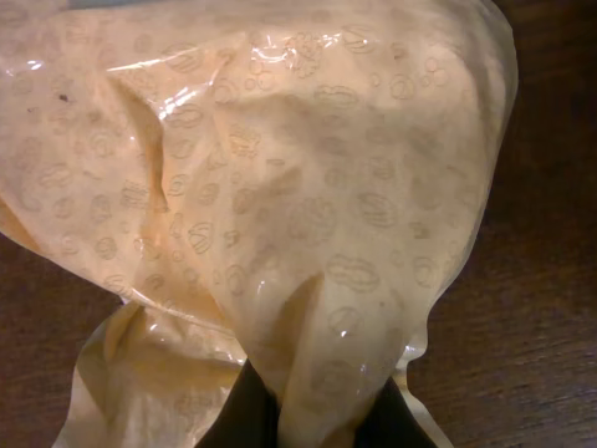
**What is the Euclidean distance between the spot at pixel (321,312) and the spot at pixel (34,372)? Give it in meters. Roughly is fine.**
Estimated: 0.10 m.

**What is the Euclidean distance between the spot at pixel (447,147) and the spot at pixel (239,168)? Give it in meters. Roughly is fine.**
Estimated: 0.05 m.

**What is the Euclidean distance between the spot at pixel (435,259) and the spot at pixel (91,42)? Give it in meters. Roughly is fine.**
Estimated: 0.12 m.

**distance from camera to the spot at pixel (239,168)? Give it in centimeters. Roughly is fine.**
I'd say 10 cm.

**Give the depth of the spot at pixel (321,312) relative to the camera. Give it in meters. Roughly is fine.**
0.08 m from the camera.

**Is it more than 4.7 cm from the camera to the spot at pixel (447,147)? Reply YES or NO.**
YES

